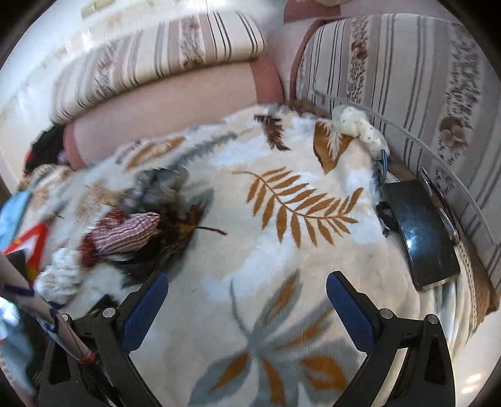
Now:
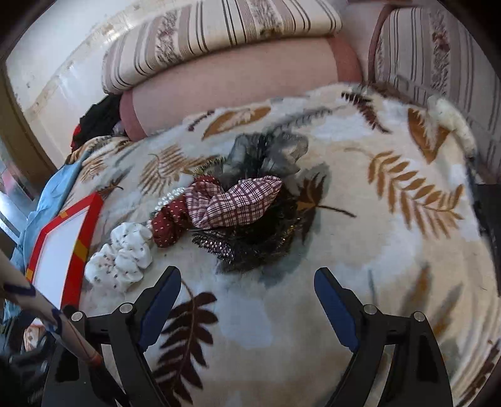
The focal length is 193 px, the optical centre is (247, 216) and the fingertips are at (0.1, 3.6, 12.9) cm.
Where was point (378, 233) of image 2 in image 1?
[244, 248]
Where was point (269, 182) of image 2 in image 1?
[149, 218]
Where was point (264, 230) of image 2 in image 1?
[155, 251]
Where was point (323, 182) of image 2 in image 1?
[205, 205]
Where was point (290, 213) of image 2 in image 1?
[170, 239]
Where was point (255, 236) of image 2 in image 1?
[149, 257]
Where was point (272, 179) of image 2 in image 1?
[152, 215]
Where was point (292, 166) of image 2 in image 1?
[172, 197]
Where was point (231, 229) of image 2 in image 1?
[127, 253]
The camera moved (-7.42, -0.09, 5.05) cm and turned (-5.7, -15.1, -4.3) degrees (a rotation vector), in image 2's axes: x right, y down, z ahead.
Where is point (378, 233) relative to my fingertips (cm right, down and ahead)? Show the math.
Match in image 1: (244, 248)
Lens distortion: too large to triangulate
Depth by eye ≈ 15.1 cm
Right of the camera ≈ 12.4 cm
Down from the camera ≈ 1.6 cm
Offset = (right, down, depth) - fingertips = (12.4, 1.6, 15.1) - (0.1, 3.6, 12.9) = (12.3, -2.0, 2.2) cm
Between the fingers? no
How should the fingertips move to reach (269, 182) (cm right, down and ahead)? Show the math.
Match in image 1: (149, 218)
Lens distortion: too large to triangulate
Depth by eye ≈ 14.2 cm
Right of the camera = (x - centre x) · depth / focal length = (269 - 247) · 14.2 / 193 = 1.6 cm
Down from the camera = (y - centre y) · depth / focal length = (182 - 216) · 14.2 / 193 = -2.5 cm
Offset = (right, down, depth) - fingertips = (1.6, -2.5, 14.2) - (0.1, 3.6, 12.9) = (1.5, -6.1, 1.3) cm
Between the fingers? no
